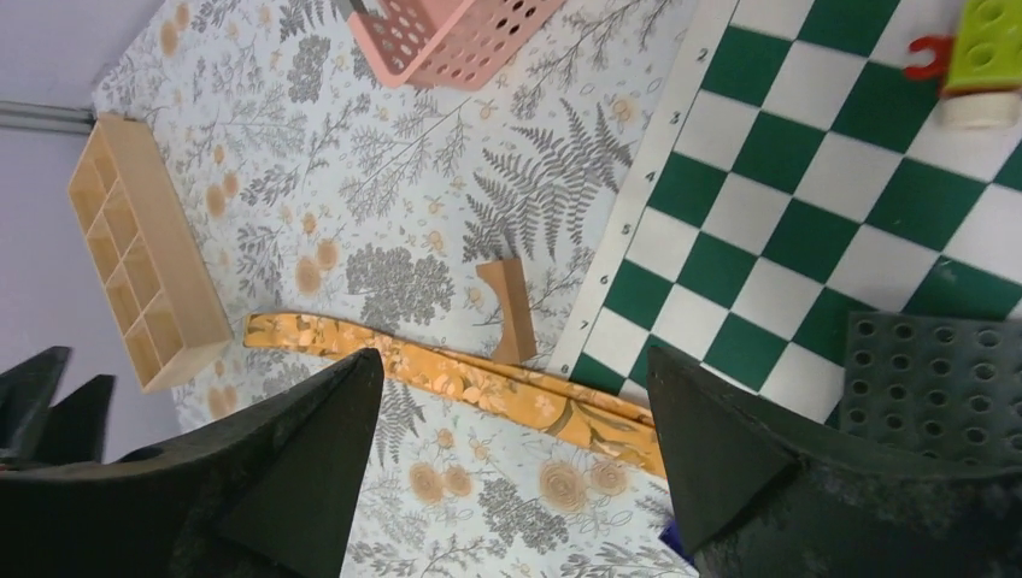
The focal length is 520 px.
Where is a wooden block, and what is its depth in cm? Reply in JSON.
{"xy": [501, 273], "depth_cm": 37.4}
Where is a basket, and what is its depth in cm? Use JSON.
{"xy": [441, 42], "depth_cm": 30.8}
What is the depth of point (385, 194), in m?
0.46
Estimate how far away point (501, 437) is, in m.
0.43
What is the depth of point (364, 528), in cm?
54.4
